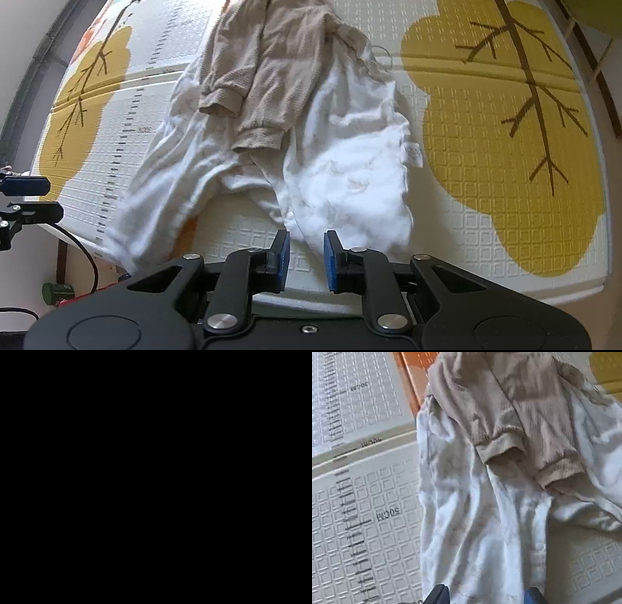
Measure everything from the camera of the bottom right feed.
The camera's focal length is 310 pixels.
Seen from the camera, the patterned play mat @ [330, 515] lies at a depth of 0.347m.
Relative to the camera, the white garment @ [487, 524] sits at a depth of 0.324m.
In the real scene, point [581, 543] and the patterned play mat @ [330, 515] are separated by 0.299m, point to point.
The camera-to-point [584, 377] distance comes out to 0.426m.
